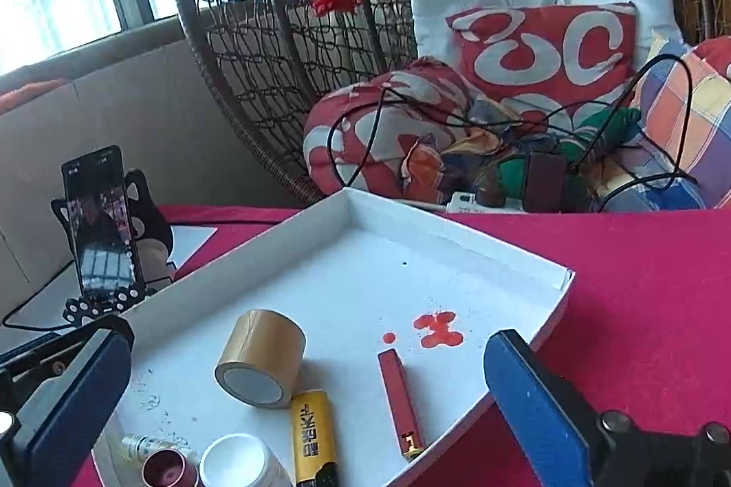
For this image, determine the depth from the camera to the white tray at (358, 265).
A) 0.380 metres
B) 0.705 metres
A
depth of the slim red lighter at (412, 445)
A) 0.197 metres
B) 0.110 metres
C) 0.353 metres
A
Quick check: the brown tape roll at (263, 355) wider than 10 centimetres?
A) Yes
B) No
B
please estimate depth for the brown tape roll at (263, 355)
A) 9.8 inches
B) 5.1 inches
A
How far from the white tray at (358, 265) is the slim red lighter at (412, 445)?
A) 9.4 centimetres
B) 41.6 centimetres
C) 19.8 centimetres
C
